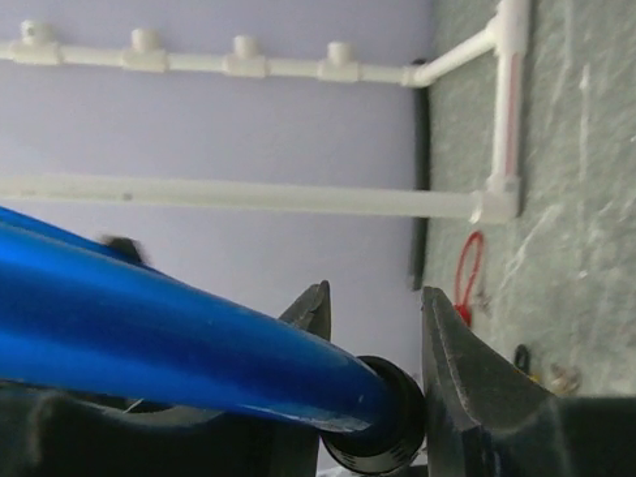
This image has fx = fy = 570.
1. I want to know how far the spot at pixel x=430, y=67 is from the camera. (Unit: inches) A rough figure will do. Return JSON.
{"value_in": 33}
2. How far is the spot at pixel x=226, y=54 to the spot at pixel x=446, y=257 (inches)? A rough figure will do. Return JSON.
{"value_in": 19}
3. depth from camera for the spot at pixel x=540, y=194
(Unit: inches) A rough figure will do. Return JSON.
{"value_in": 21}
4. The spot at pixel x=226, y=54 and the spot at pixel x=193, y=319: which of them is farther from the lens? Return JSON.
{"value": "spot at pixel x=226, y=54"}
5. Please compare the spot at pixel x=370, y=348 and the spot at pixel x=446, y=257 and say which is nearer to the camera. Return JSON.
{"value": "spot at pixel x=446, y=257"}
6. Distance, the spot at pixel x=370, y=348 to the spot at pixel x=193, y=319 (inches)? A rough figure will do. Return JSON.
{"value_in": 37}
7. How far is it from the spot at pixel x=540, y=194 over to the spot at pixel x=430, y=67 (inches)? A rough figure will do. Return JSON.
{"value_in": 15}
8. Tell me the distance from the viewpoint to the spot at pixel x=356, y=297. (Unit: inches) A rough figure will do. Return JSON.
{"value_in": 38}
